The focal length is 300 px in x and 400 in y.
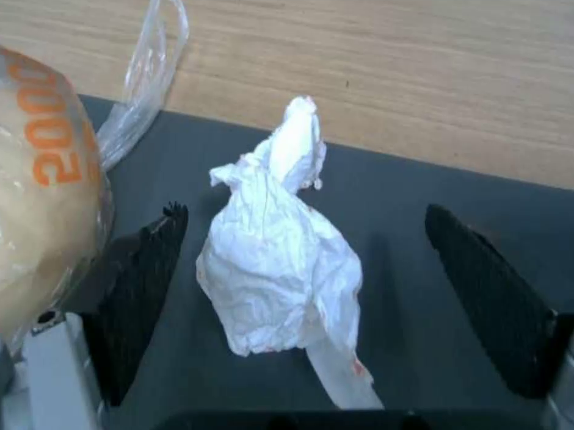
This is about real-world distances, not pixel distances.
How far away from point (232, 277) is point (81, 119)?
83 millimetres

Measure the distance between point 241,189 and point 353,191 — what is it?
0.077 metres

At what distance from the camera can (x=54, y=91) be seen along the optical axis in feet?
0.372

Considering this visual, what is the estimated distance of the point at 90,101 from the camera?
164 millimetres

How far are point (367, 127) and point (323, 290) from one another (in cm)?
11.3

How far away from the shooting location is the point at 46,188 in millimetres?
102

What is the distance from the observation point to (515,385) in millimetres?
79

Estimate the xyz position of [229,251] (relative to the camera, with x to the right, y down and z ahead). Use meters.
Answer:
(-0.019, 0.009, 0.096)

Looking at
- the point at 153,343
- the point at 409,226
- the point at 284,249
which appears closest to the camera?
the point at 284,249

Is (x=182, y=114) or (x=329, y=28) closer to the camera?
(x=182, y=114)

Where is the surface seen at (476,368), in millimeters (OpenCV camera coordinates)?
(80, 48, 124)

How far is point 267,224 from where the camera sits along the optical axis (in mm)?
94

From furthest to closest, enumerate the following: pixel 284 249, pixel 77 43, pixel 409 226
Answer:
pixel 77 43 → pixel 409 226 → pixel 284 249

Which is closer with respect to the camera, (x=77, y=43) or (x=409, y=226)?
(x=409, y=226)

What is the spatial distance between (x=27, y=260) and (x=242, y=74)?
13.6 centimetres

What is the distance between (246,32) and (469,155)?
6.35 inches

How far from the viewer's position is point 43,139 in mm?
104

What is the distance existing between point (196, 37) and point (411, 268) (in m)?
0.176

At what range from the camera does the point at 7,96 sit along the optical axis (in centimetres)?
9.9

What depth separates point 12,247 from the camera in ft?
0.305

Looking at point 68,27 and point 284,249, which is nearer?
point 284,249

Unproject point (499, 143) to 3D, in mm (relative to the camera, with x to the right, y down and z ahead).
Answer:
(137, -35, 191)

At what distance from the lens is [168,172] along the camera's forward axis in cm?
15.0
